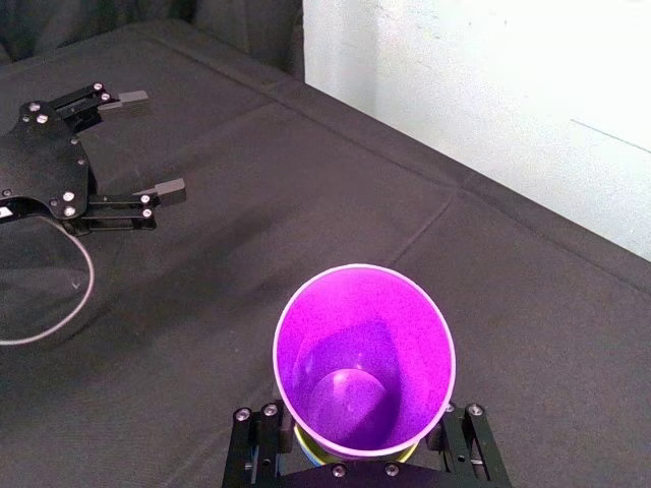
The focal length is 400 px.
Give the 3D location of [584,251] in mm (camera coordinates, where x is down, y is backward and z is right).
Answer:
(1, -367, 235)

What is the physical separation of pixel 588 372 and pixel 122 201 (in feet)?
1.14

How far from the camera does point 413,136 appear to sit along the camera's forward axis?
81.2cm

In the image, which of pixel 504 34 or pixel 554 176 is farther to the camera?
pixel 554 176

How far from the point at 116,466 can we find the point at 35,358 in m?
0.11

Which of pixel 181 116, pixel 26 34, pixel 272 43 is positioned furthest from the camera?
pixel 272 43

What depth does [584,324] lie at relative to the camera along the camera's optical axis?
32.1 centimetres

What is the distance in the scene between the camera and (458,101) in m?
0.70

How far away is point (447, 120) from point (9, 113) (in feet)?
2.16

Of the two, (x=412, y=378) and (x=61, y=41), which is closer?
(x=412, y=378)

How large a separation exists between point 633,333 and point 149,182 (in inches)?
18.14

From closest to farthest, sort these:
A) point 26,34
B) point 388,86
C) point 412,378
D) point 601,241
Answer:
point 412,378, point 601,241, point 26,34, point 388,86

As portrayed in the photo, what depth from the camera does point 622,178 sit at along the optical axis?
1.898 feet

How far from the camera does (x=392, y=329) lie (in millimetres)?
171

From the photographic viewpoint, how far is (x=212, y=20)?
720mm

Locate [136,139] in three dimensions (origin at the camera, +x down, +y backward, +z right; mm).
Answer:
(-128, -459, -222)

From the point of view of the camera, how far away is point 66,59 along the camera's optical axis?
568mm

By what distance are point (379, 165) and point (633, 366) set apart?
0.941ft

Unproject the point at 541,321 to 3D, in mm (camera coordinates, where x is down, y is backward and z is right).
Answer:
(58, -322, 172)

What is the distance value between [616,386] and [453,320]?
0.12 m

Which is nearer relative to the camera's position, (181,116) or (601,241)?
(601,241)

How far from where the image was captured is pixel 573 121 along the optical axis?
582 millimetres

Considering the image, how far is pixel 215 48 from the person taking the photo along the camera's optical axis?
598 mm
